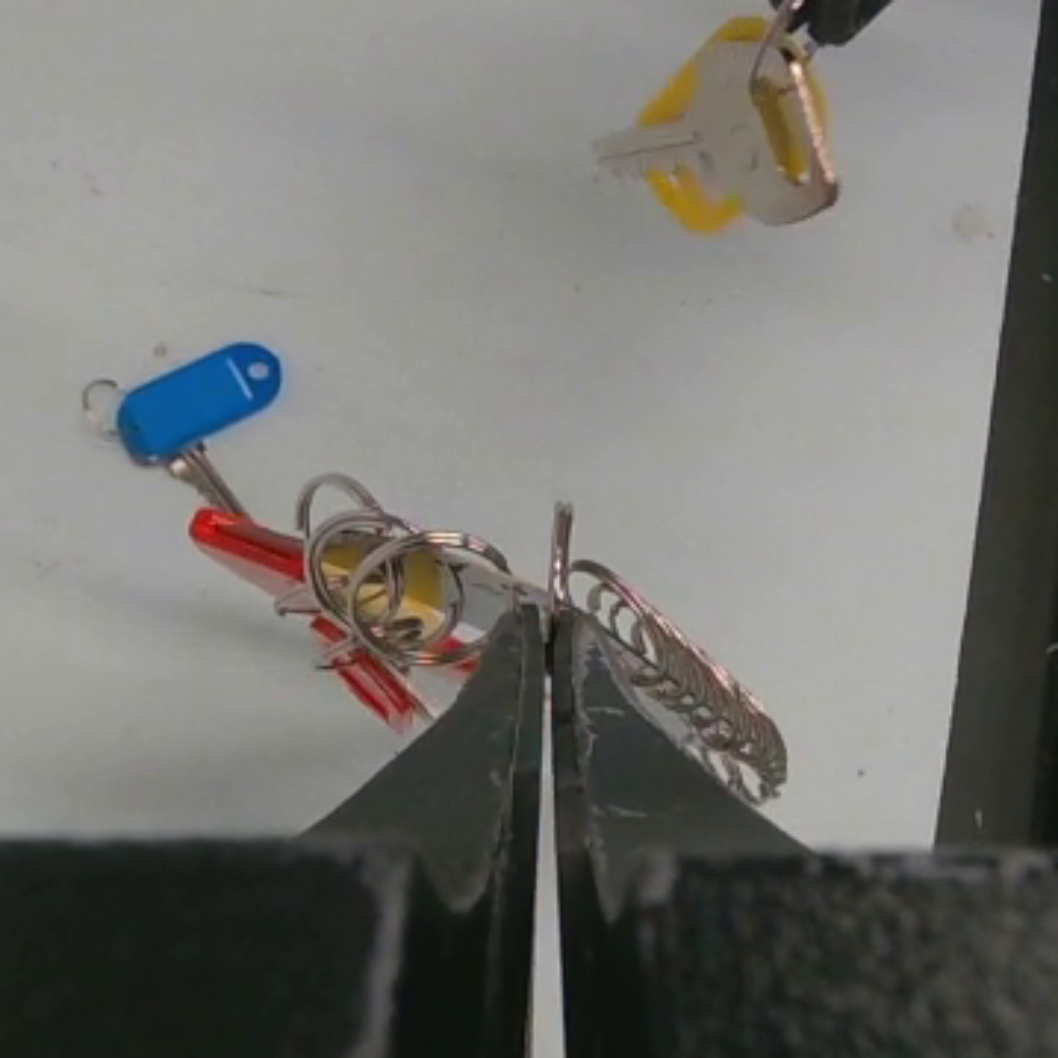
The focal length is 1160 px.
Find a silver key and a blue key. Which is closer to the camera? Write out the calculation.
Silver key: at (723, 142), depth: about 14.7 cm
Blue key: at (175, 414), depth: about 32.6 cm
Compare the depths: 14.7 < 32.6
Answer: silver key
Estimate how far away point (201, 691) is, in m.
0.31
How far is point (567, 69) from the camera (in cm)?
37.8
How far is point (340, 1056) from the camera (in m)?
0.03
